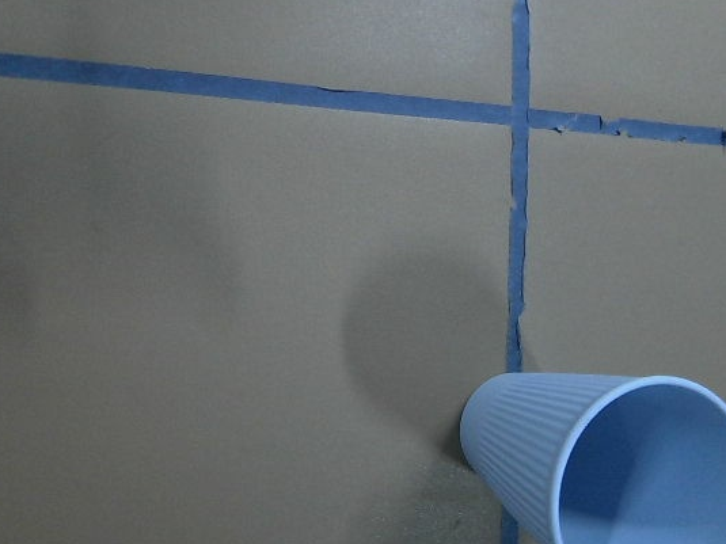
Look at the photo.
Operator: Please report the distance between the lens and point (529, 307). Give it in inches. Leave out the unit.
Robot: 12.6
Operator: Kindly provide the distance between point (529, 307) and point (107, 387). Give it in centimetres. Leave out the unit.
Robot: 20.2
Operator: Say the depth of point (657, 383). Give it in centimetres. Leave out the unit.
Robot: 21.4
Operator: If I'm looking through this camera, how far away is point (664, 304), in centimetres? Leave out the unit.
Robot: 33.8
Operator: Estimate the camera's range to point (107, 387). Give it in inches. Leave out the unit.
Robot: 10.7
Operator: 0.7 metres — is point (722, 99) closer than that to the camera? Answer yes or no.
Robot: Yes.
